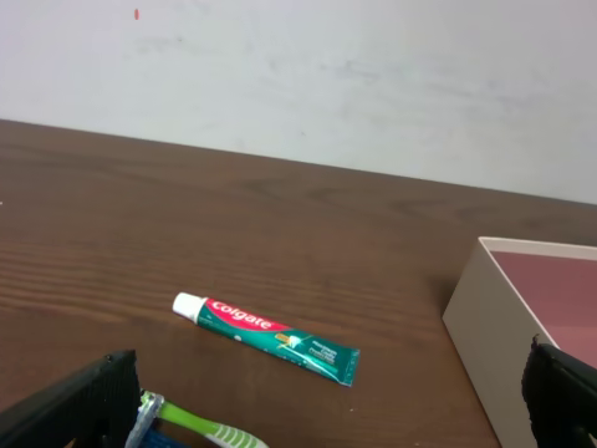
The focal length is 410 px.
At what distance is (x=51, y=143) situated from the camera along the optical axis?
0.54 metres

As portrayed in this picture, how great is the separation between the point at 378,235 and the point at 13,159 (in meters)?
0.44

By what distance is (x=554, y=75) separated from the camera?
0.54m

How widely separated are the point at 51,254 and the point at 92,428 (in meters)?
0.34

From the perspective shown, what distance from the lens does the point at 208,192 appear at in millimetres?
497

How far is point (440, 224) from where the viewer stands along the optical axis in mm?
512

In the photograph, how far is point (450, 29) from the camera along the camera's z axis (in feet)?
1.66

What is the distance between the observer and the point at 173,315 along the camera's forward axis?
12.84 inches

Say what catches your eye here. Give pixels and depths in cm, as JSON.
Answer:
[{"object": "green toothbrush", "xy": [204, 427], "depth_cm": 24.3}, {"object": "Colgate toothpaste tube", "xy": [265, 337], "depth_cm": 30.1}]

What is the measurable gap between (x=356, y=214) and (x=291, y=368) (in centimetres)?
25.1

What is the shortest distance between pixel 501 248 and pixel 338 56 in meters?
0.34

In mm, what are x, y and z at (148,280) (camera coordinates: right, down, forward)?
(-128, 49, 356)

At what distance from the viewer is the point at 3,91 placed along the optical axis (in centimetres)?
56.1

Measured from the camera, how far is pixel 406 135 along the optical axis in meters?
0.59

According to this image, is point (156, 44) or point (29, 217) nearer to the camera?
point (29, 217)

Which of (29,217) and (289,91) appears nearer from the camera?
(29,217)

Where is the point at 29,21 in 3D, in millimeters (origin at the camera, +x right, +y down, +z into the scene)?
(-328, -247, 512)

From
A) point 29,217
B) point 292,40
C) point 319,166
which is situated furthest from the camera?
point 319,166
